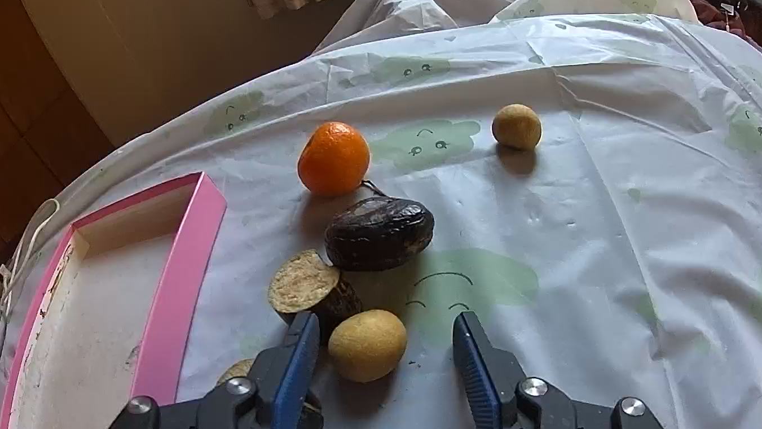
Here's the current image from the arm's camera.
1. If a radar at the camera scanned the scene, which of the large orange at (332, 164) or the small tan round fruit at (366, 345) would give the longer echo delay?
the large orange
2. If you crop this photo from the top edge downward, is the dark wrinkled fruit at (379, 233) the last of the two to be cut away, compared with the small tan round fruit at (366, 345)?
no
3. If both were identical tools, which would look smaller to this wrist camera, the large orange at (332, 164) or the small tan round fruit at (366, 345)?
the large orange
